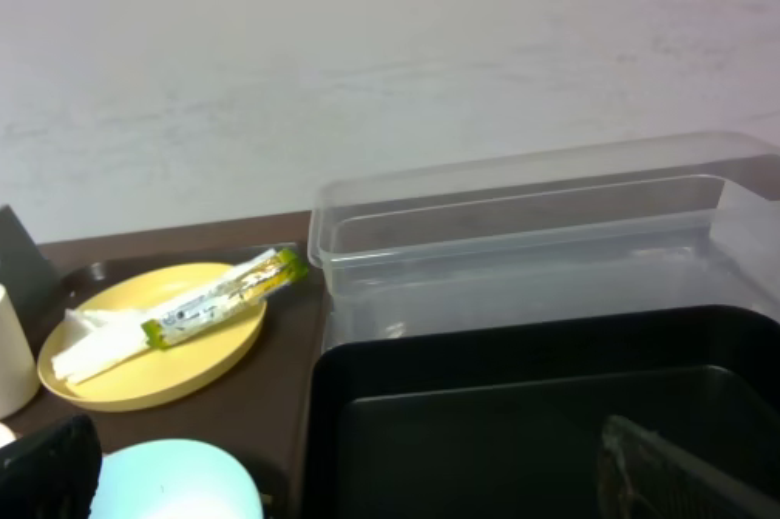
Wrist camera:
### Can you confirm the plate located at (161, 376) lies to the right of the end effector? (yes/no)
no

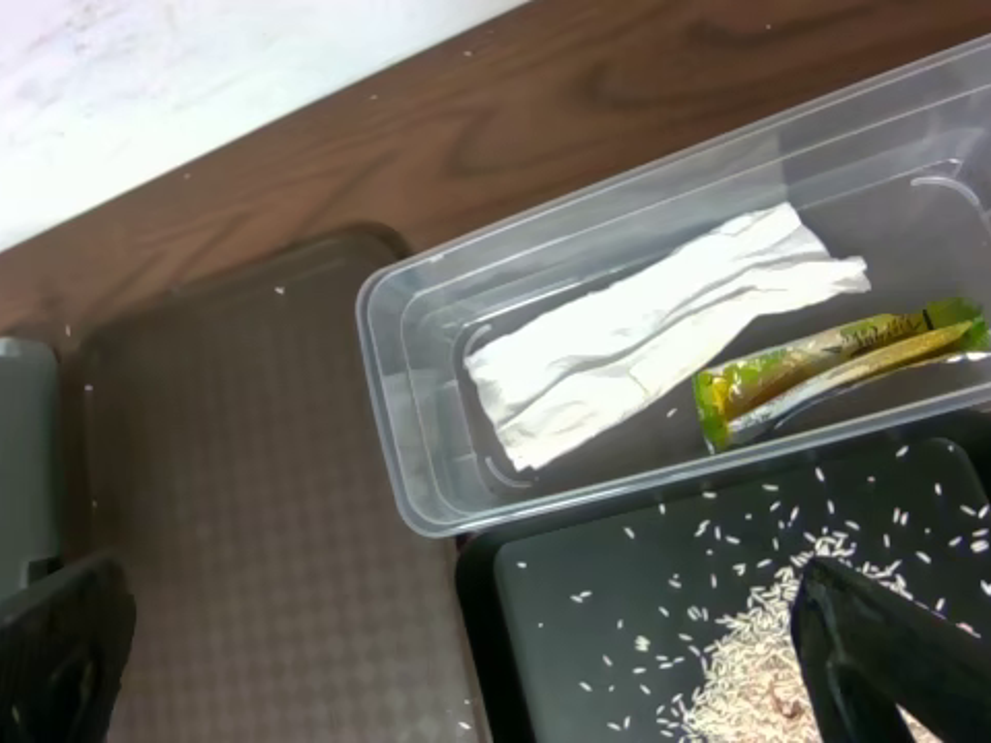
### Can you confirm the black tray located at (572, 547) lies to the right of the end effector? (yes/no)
yes

